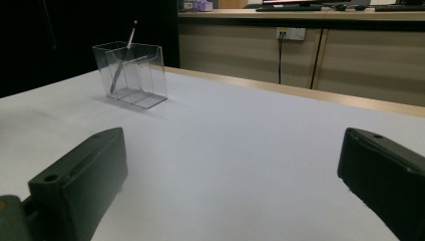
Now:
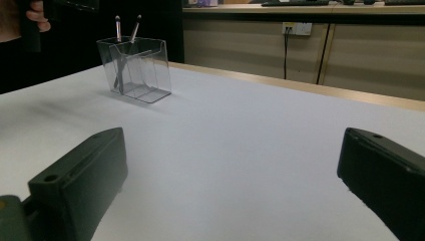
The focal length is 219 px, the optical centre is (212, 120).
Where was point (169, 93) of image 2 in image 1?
[165, 99]
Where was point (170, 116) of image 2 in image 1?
[167, 122]
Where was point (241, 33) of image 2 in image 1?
[236, 38]
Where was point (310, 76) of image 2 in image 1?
[304, 81]
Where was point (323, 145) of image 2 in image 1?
[318, 149]
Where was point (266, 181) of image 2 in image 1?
[262, 185]
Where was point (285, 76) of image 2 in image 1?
[279, 81]
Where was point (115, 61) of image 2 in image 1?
[111, 67]
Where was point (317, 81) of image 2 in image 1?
[311, 86]
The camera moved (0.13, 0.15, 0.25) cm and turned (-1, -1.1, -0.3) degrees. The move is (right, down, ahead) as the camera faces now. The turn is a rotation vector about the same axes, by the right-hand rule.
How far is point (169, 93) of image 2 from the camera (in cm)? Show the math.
Match in image 1: (165, 99)
Lens distortion: small
Without the rotation = (165, 99) rotated by (1, 1.1, 0.3) degrees = (169, 95)
Disparity in y = 95 - 93 = 2 px, too small to triangulate
Depth: about 42.7 cm
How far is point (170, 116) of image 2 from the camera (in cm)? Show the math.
Match in image 1: (167, 122)
Lens distortion: small
Without the rotation = (167, 122) rotated by (1, 1.1, 0.3) degrees = (171, 118)
Disparity in y = 118 - 116 = 2 px, too small to triangulate
Depth: about 35.1 cm
